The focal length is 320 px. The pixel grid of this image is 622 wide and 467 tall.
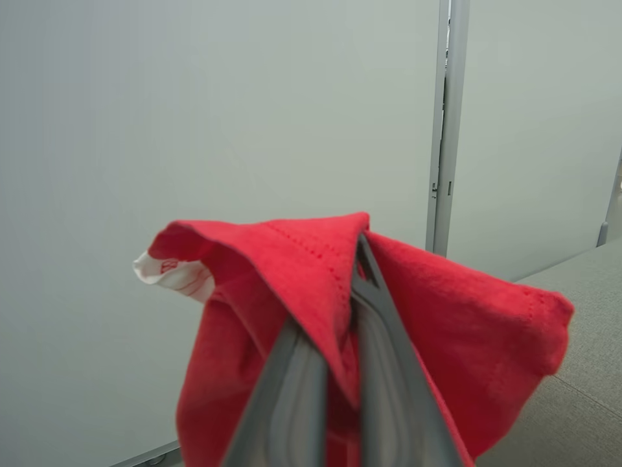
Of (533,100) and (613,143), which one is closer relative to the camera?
(533,100)

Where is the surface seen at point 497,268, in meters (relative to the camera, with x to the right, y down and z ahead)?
(0.574, 0.109, 0.928)

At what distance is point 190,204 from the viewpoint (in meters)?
0.502

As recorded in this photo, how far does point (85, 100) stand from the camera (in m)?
0.404

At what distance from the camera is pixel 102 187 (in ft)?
1.455

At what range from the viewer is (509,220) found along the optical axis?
886mm

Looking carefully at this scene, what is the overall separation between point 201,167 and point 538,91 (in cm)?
87.7

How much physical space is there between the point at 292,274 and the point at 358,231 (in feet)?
0.107

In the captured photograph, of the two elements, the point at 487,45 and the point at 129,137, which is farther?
the point at 487,45

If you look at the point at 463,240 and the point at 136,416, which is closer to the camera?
the point at 136,416

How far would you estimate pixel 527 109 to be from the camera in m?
0.779

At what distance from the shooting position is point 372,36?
550 mm

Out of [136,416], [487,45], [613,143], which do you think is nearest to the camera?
[136,416]

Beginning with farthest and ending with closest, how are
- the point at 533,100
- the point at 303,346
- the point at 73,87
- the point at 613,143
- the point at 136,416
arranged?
the point at 613,143 → the point at 533,100 → the point at 136,416 → the point at 73,87 → the point at 303,346

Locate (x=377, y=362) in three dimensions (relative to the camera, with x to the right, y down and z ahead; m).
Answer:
(0.014, 0.026, 0.063)

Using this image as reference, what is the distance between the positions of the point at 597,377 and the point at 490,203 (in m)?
0.558

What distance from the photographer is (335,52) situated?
528 millimetres

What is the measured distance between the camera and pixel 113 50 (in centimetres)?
39.9

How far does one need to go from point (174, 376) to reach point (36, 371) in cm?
19.6

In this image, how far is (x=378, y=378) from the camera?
6.1 centimetres

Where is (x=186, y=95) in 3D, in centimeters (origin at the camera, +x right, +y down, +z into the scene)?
(-17.7, -19.7, 45.3)

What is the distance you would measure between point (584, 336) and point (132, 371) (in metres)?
0.689

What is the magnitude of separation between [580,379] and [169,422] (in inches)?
25.84
